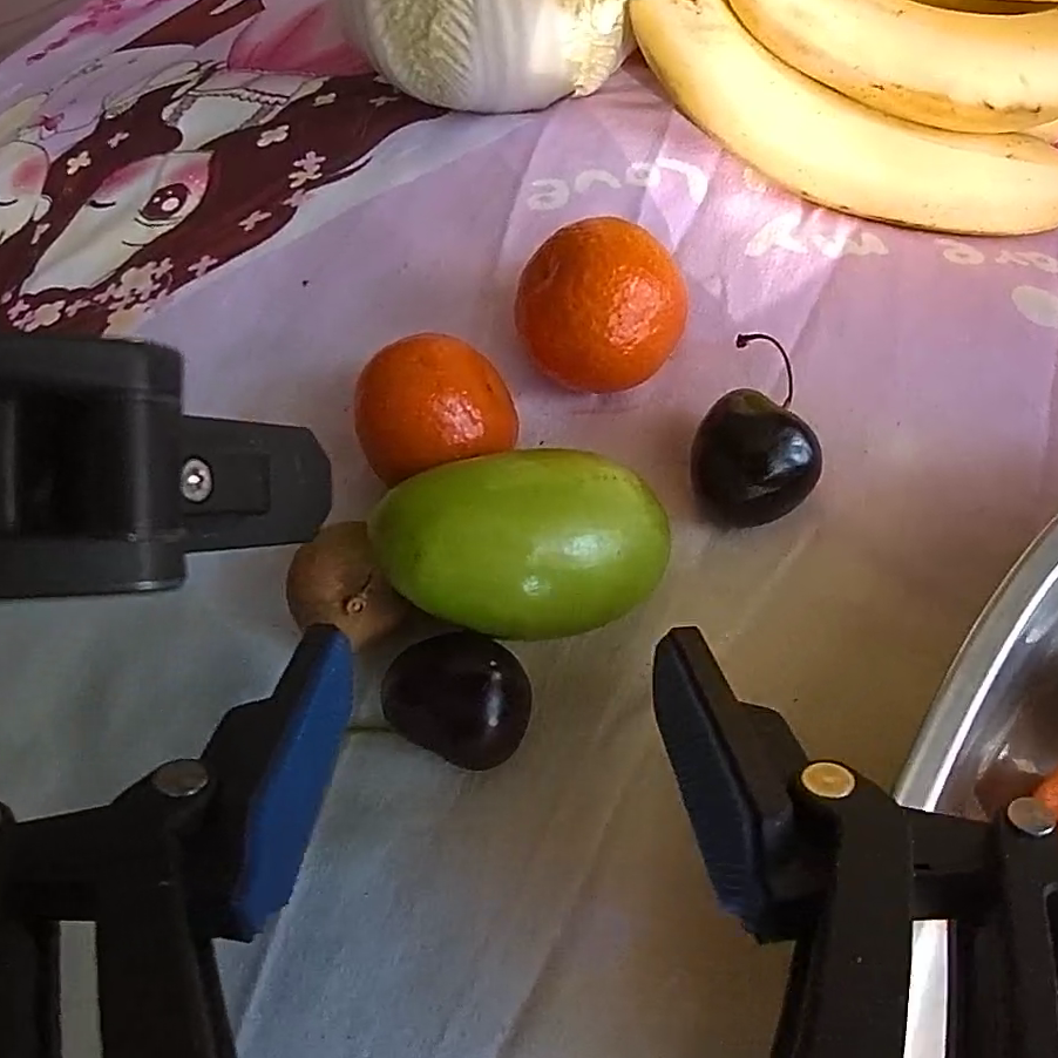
Query: Would a person carrying the brown kiwi near 336,584 over to the green fruit near 524,542 have to move it toward the right or the left side of the photo?
Result: right
Query: Looking at the gripper camera image, is the green fruit near 524,542 wider than 50 millimeters?
Result: no
